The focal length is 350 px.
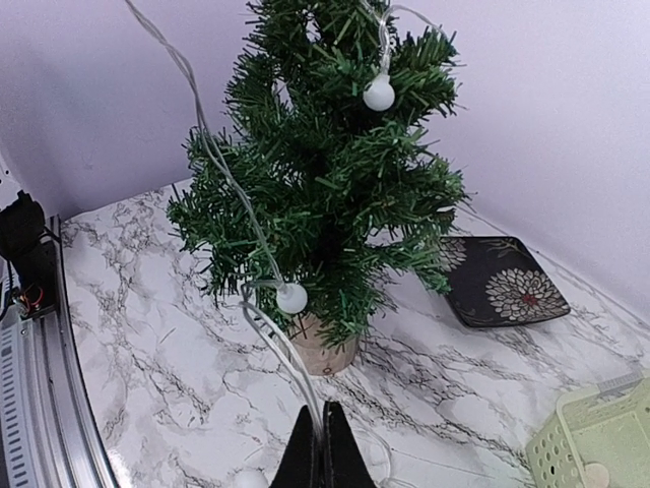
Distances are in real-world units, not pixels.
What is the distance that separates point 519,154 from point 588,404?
1.523ft

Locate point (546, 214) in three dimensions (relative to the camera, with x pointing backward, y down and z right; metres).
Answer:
(-0.553, -0.051, 0.428)

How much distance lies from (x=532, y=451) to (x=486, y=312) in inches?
8.00

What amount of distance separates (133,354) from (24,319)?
8.28 inches

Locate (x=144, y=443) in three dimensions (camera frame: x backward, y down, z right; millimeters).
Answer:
(-279, 201, -170)

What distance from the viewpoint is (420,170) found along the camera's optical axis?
0.614 ft

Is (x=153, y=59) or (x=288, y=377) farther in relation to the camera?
(x=153, y=59)

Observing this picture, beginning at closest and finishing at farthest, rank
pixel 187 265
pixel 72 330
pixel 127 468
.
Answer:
pixel 127 468 < pixel 72 330 < pixel 187 265

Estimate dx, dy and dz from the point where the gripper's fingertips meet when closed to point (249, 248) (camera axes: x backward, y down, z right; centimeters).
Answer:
(-11.2, -4.8, -4.1)

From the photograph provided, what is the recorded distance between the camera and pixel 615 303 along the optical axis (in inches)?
17.56

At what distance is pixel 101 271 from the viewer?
0.484m

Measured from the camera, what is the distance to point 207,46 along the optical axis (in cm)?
66.3

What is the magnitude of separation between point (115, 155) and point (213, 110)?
24.9 cm

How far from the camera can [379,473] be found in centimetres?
27.1

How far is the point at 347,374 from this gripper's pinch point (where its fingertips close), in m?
0.290

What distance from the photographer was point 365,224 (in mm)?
200

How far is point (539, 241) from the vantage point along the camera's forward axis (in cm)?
58.3

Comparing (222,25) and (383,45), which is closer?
(383,45)

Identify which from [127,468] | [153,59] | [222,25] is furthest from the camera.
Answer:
[222,25]

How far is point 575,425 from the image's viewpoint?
0.264m

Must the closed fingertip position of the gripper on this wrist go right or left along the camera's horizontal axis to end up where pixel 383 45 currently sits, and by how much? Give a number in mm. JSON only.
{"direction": "right", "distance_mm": 36}

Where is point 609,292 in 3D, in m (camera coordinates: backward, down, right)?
(-0.474, 0.092, 0.532)

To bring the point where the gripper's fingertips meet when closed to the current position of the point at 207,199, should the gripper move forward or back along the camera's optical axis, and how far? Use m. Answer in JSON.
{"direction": "forward", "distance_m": 0.130}

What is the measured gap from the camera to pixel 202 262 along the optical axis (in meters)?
0.515

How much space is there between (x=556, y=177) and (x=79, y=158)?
3.042ft

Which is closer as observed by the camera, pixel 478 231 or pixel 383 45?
pixel 383 45

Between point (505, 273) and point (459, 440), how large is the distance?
0.962 ft
